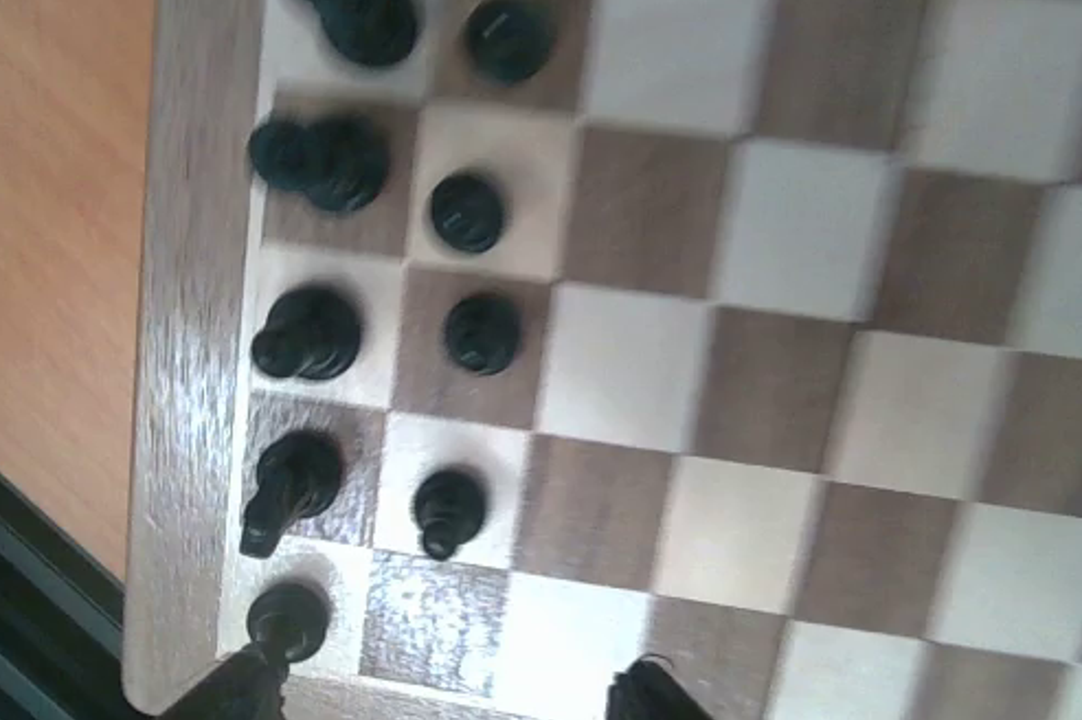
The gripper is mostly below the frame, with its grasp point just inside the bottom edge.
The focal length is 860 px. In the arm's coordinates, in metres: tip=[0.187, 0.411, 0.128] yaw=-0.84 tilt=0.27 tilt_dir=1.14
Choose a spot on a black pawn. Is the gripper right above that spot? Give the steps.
Black pawn: at (451, 501)
Going straight down, the gripper lands at: (503, 485)
Offset right in the picture ≈ -0.010 m
Offset up in the picture ≈ -0.002 m
Picture right, in the arm's axes = (cos(yaw), sin(yaw)) = (cos(-0.84), sin(-0.84)) = (0.667, -0.745)
Picture up, in the arm's axes = (-sin(yaw), cos(yaw)) = (0.745, 0.667)
Move = offset right × picture right + offset up × picture up = -0.010 × (0.667, -0.745) + (-0.002) × (0.745, 0.667) = (-0.008, 0.006) m
New position = tip + move = (0.187, 0.411) + (-0.008, 0.006) = (0.179, 0.417) m
Distance to move = √((-0.008)² + 0.006²) = 0.010 m
Lined up (within 0.02 m)? 0.010 < 0.02, so yes
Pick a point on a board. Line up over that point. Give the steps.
Board: at (806, 446)
Going straight down, the gripper lands at: (503, 485)
Offset right in the picture ≈ 0.060 m
Offset up in the picture ≈ 0.010 m
Picture right, in the arm's axes = (cos(yaw), sin(yaw)) = (cos(-0.84), sin(-0.84)) = (0.667, -0.745)
Picture up, in the arm's axes = (-sin(yaw), cos(yaw)) = (0.745, 0.667)
Move = offset right × picture right + offset up × picture up = 0.060 × (0.667, -0.745) + 0.010 × (0.745, 0.667) = (0.047, -0.038) m
New position = tip + move = (0.187, 0.411) + (0.047, -0.038) = (0.234, 0.373) m
Distance to move = √(0.047² + (-0.038)²) = 0.060 m
Lined up to begin with (within 0.02 m)? 0.060 ≥ 0.02, so no
